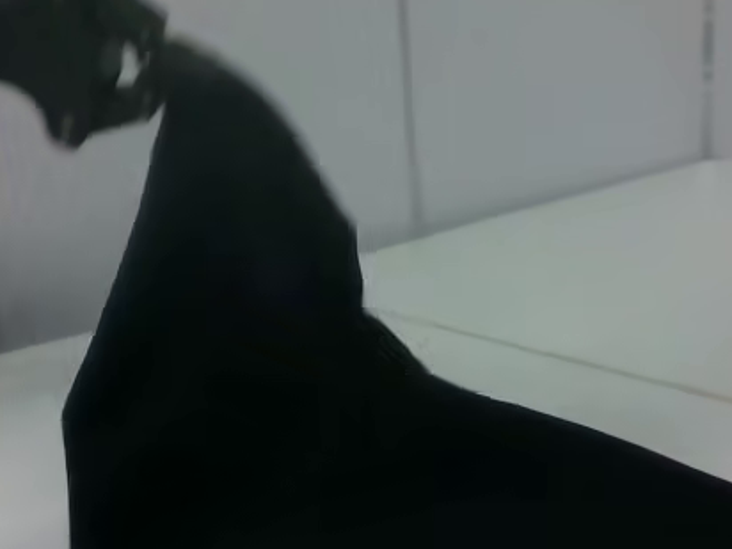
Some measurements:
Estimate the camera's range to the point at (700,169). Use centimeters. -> Measured from the camera, the point at (700,169) is 120.7 centimeters away.
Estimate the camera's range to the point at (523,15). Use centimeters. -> Measured from the camera, the point at (523,15) is 106.4 centimeters away.
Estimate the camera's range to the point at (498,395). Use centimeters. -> Measured from the camera, the point at (498,395) is 58.9 centimeters away.
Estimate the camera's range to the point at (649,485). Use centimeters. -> Measured from the camera, the point at (649,485) is 46.2 centimeters away.
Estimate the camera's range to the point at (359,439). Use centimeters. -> Measured from the camera, the point at (359,439) is 53.2 centimeters away.
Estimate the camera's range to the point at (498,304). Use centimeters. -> Measured from the camera, the point at (498,304) is 76.8 centimeters away.
